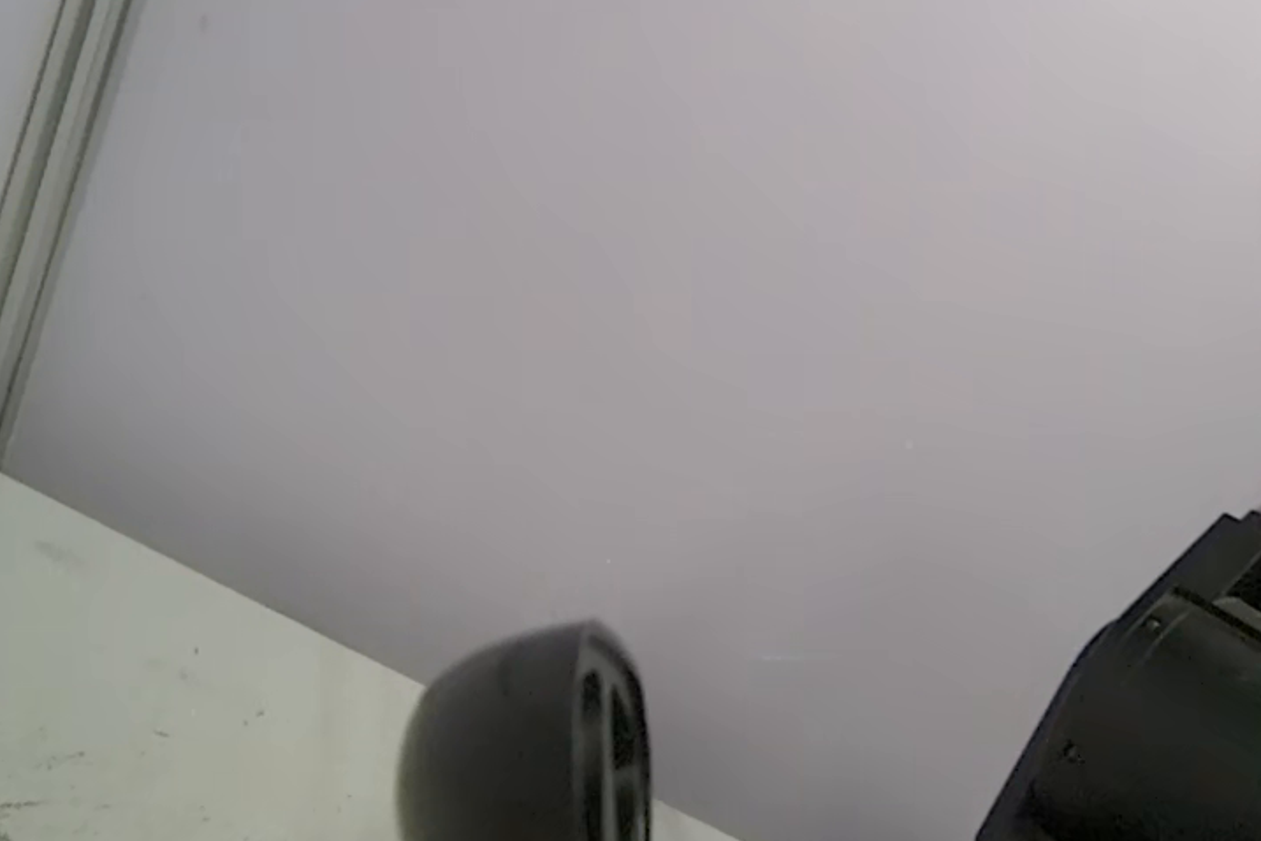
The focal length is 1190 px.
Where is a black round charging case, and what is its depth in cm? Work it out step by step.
Pixel: (524, 782)
Edges: (396, 777), (651, 777)
Apparent size = 651 - 396 = 255 px
True size ≈ 2.0 cm
Distance from the camera = focal length · true size / apparent size = 1190 · 2.0 / 255 = 9.3 cm
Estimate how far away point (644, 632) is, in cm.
76.4
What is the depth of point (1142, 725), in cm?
22.7
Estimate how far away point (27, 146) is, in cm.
75.0
